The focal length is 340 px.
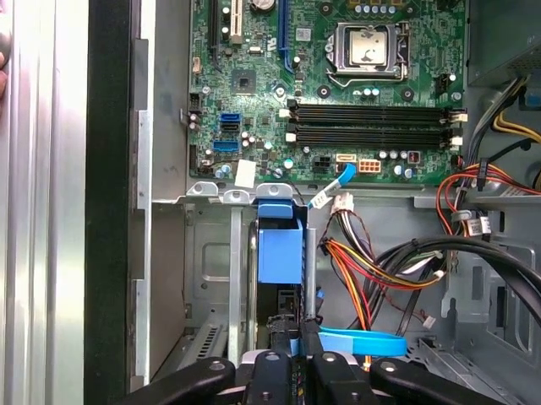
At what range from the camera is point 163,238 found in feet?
0.814

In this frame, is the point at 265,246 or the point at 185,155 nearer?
the point at 265,246

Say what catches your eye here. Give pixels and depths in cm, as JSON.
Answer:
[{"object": "disk", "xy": [279, 248], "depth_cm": 16.3}]

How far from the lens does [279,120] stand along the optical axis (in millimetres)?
304

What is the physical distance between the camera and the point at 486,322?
26.3 centimetres

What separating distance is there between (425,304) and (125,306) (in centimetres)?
27.4

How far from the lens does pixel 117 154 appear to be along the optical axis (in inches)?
5.74

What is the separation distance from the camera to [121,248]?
14.6 cm

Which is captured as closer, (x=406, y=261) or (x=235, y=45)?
(x=406, y=261)

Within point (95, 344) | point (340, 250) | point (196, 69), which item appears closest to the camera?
point (95, 344)

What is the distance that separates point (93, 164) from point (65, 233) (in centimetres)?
21.8

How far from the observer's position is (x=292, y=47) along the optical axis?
303 mm

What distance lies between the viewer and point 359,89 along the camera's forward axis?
303mm

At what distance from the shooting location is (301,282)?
16.7cm

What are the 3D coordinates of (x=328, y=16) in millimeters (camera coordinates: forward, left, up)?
(302, -53, 174)

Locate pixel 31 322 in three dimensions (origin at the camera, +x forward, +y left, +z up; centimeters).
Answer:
(32.4, 23.4, -11.4)

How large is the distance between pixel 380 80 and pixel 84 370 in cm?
30.5

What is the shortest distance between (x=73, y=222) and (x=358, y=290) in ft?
0.888
